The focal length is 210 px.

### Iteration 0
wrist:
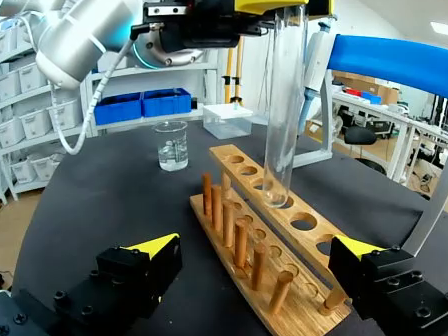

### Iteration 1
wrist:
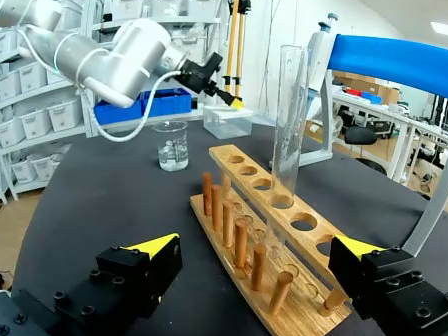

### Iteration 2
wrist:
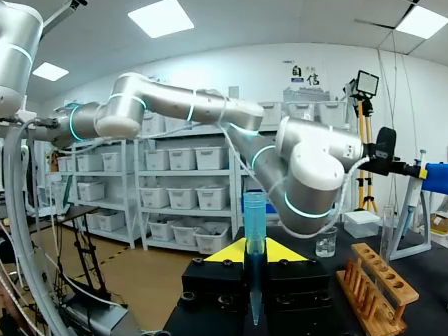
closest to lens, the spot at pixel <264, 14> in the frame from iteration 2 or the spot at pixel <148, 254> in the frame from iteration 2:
spot at pixel <264, 14> in the frame from iteration 2
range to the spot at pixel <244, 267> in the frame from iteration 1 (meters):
0.19
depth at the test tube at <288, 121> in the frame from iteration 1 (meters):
0.14
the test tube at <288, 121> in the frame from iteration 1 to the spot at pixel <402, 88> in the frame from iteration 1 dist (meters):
6.22
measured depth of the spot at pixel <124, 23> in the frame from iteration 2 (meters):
1.87
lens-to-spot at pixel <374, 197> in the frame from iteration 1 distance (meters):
0.30
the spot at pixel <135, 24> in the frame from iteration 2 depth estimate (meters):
1.93
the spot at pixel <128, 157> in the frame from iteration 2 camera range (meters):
2.57
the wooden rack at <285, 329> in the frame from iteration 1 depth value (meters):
0.13
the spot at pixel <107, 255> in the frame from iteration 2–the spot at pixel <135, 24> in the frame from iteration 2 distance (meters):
2.71
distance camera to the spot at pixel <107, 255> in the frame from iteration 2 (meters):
2.08
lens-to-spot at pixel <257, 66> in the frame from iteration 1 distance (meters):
2.40
